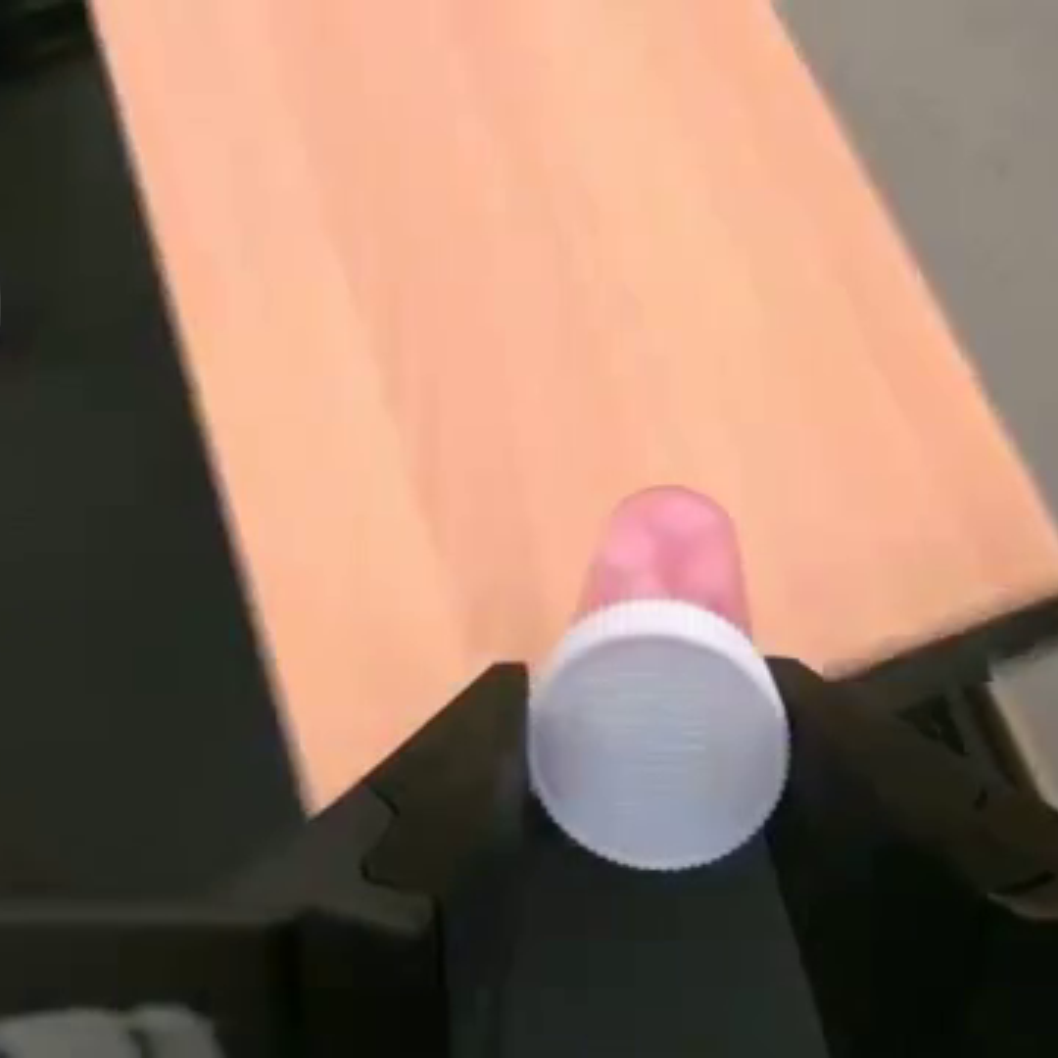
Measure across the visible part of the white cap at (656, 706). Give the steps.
Actual span: about 2.8 cm
Endpoints: (656, 601), (656, 868)
Apparent span = 868 - 601 = 267 px
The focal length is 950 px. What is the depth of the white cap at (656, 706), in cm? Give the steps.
Distance = focal length * actual span / apparent span = 950 * 2.8 / 267 = 10.0 cm
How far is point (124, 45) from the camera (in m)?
0.291
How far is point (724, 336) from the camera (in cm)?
25.7
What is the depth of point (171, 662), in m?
0.385
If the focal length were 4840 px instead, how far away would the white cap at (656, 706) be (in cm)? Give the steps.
Distance = focal length * actual span / apparent span = 4840 * 2.8 / 267 = 50.8 cm
